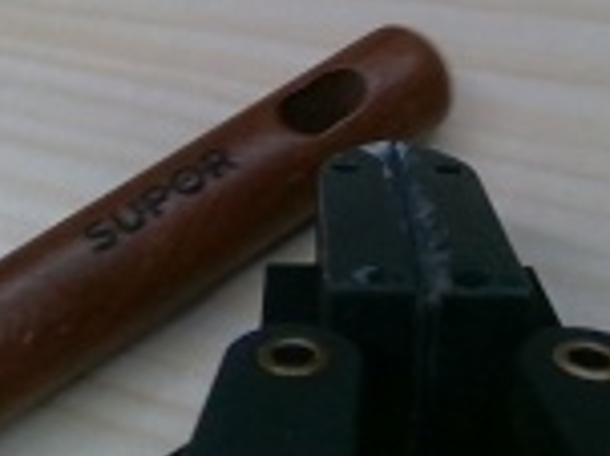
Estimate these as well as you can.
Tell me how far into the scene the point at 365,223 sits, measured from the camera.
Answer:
It's 8.5 cm away.
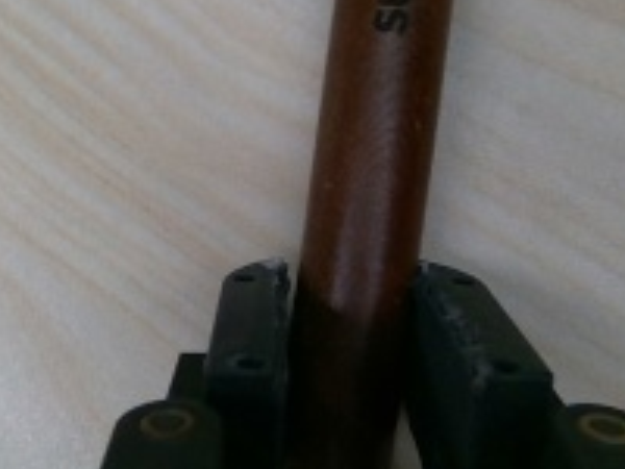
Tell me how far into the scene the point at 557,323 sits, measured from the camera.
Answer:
It's 11.3 cm away.
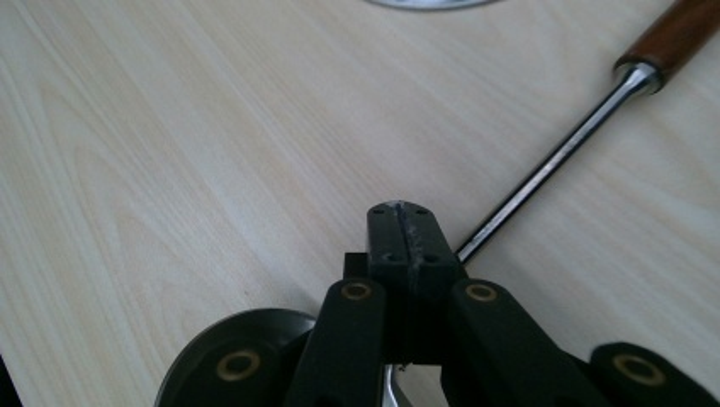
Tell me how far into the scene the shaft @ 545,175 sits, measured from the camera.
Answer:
It's 13.1 cm away.
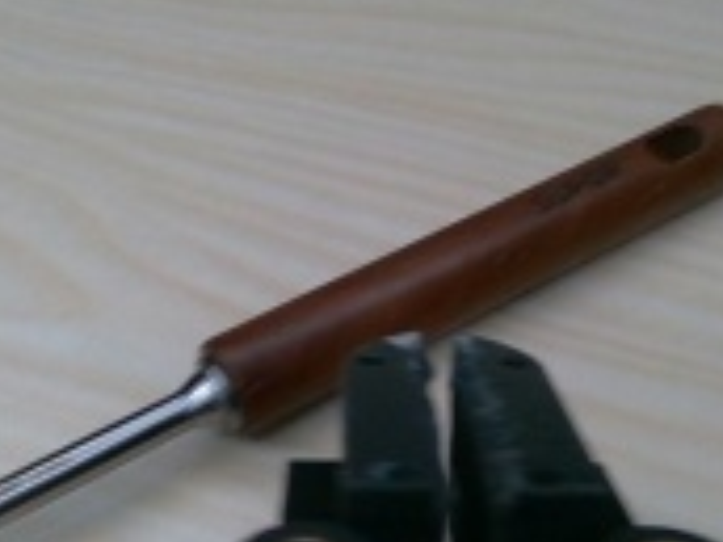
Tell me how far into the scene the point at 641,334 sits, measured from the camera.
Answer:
It's 17.6 cm away.
